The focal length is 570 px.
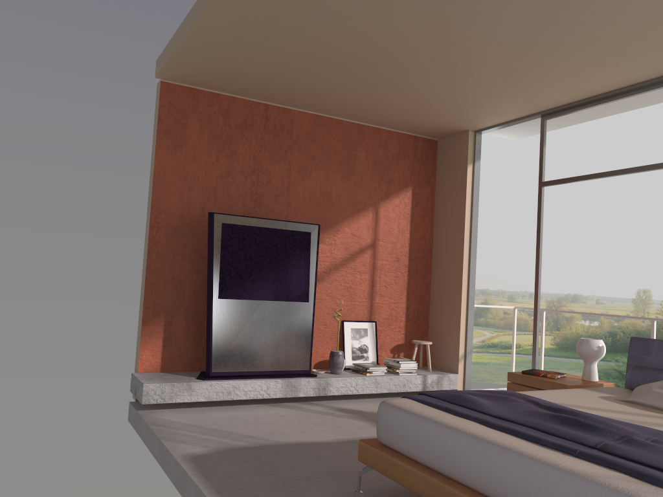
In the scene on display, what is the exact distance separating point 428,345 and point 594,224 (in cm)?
1824

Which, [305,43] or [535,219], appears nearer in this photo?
[305,43]

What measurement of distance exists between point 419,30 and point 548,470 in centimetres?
321

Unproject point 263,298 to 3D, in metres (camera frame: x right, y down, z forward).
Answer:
(-0.67, 0.49, 5.69)

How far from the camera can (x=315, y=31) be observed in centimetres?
441

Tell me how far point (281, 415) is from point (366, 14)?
3483 mm

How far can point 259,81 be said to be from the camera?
5.59 meters

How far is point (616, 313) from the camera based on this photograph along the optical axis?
22.1 m

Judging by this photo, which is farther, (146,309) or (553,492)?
(146,309)

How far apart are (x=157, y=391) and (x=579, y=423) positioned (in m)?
3.57

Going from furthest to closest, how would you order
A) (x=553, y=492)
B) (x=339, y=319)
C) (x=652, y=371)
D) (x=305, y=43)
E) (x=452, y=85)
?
(x=339, y=319) > (x=452, y=85) > (x=305, y=43) > (x=652, y=371) > (x=553, y=492)

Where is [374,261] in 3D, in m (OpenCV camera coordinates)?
(0.51, 0.15, 6.85)

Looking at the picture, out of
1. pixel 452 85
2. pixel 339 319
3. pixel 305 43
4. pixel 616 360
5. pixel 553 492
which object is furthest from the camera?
pixel 616 360

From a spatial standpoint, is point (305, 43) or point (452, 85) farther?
point (452, 85)

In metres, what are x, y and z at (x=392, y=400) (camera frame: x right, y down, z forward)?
(0.36, 0.91, 3.42)

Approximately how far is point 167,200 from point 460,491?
161 inches

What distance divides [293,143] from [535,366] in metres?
3.49

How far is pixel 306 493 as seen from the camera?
133 inches

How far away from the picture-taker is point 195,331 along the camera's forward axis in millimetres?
5797

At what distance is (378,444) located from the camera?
3384 millimetres

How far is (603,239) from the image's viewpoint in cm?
2233

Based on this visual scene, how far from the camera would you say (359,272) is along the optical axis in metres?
6.74

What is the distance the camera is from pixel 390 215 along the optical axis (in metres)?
6.97
